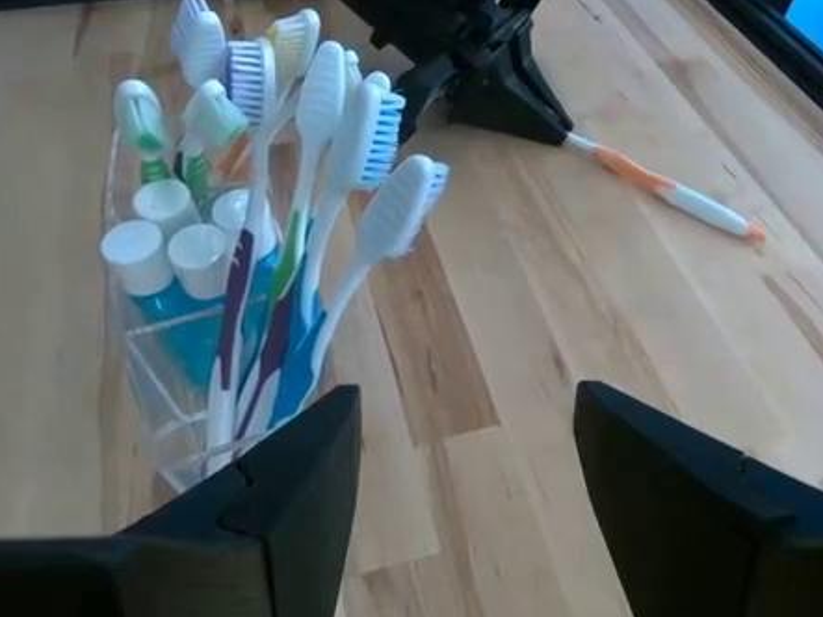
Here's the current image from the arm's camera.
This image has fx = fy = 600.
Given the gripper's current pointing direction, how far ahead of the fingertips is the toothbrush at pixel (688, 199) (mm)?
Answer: 278
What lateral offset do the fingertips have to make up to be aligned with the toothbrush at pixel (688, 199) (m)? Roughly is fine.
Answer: 0.16 right
